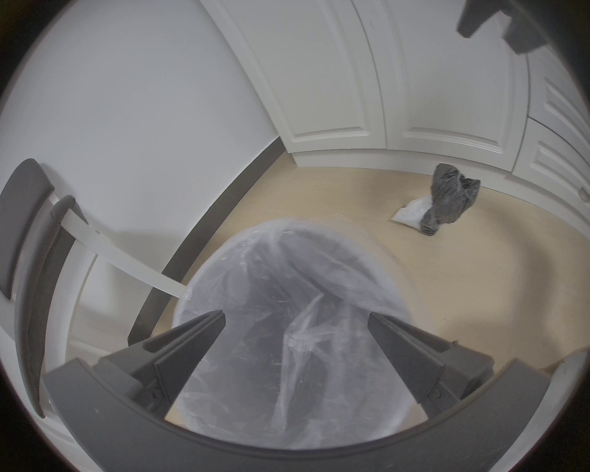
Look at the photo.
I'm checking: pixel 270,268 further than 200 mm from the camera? No
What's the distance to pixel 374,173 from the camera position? 500 mm
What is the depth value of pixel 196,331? 63 mm
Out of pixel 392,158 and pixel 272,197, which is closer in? Pixel 392,158
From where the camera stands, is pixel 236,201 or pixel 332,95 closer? Pixel 332,95
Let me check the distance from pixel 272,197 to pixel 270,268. 523 mm
